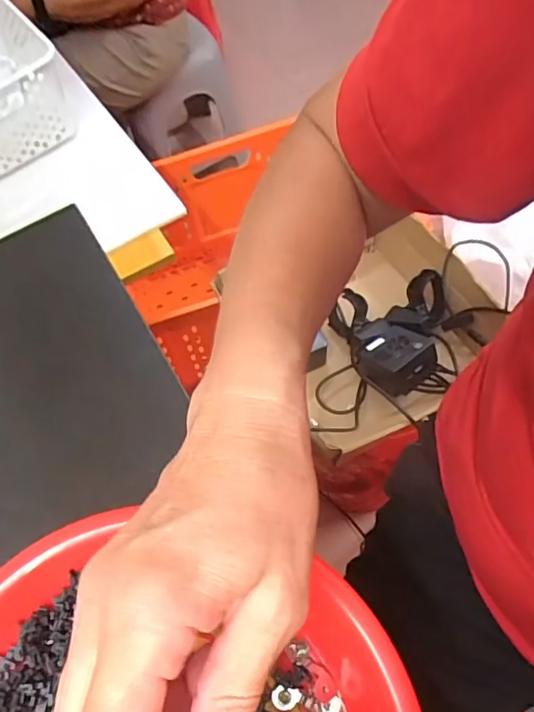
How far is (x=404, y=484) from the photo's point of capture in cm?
44.5

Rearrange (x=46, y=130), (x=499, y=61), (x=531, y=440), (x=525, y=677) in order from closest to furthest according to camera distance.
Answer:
(x=499, y=61), (x=531, y=440), (x=525, y=677), (x=46, y=130)

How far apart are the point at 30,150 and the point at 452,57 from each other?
0.75 metres

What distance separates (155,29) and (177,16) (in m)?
0.06

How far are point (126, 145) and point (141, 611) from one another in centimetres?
83.1

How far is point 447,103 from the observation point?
0.24 m

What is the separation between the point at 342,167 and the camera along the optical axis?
11.50 inches

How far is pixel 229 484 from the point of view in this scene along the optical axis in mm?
158

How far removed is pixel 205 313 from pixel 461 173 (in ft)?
2.46

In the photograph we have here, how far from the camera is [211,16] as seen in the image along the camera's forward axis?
1.85 metres

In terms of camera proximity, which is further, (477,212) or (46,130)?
(46,130)

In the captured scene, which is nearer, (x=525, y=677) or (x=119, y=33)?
(x=525, y=677)

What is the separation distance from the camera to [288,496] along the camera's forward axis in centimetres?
16.3

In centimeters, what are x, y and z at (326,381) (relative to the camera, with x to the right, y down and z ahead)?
(8.5, 4.6, 76.1)

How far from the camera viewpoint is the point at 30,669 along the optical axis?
221 mm

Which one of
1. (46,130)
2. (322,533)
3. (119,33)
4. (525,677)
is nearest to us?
(525,677)

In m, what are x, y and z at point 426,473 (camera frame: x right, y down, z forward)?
(0.137, 0.105, 0.442)

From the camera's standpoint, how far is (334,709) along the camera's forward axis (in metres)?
0.21

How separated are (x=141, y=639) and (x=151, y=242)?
68.0 centimetres

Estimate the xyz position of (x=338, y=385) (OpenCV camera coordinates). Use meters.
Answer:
(0.101, 0.052, 0.761)

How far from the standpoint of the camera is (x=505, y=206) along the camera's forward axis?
25.6cm

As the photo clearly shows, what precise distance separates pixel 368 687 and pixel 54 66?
33.31 inches
